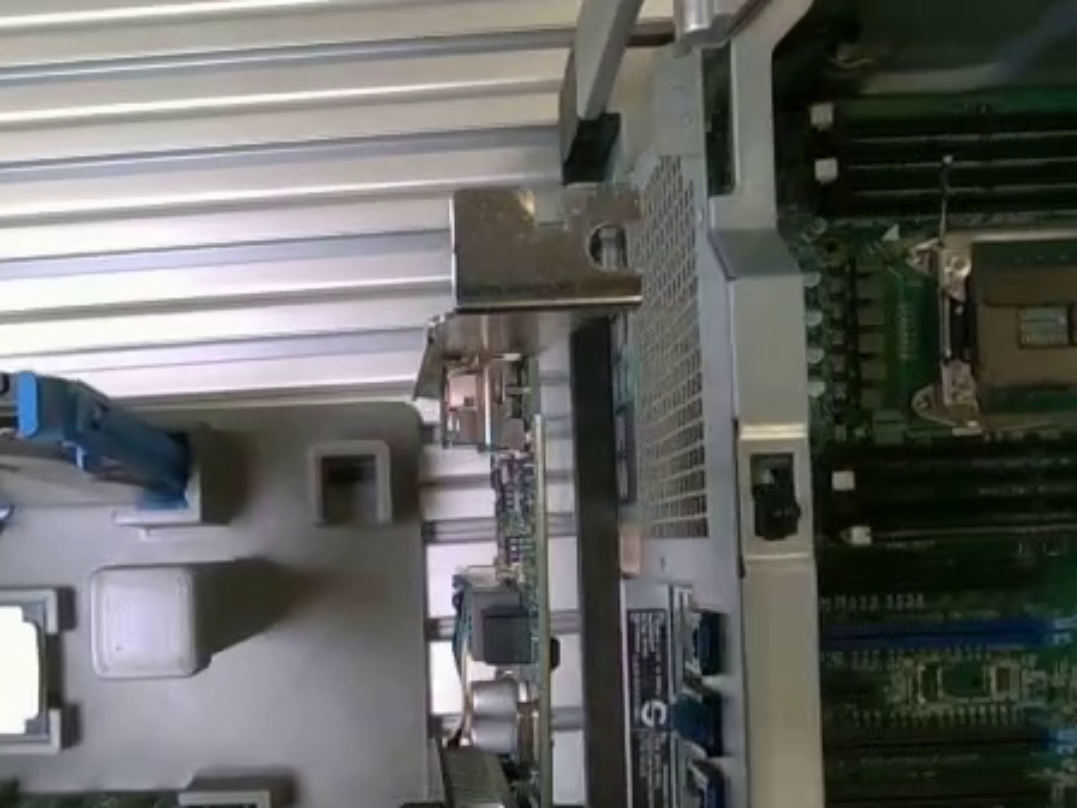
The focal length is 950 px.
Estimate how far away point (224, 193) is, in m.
0.390
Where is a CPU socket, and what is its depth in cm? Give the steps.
Pixel: (1061, 330)
Endpoints: (1048, 228), (1058, 423)
Span in the image = sqrt((1058 - 1048)^2 + (423 - 228)^2) = 195 px
True span: about 7.4 cm
Distance = focal length * true span / span in the image = 950 * 7.4 / 195 = 36.1 cm
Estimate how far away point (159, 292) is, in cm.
39.1
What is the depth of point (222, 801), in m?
0.357
